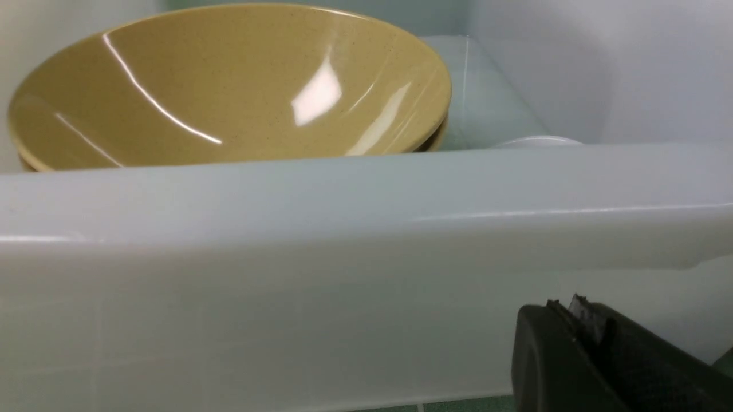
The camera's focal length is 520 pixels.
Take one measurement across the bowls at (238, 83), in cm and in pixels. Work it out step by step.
Real size: about 21.9 cm
Opposite edges: (14, 95), (447, 72)
Size in the image = sqrt((447 - 14)^2 + (95 - 72)^2) = 434 px
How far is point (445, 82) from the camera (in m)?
0.281
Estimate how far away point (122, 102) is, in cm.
31.2
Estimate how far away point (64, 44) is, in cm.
31.6
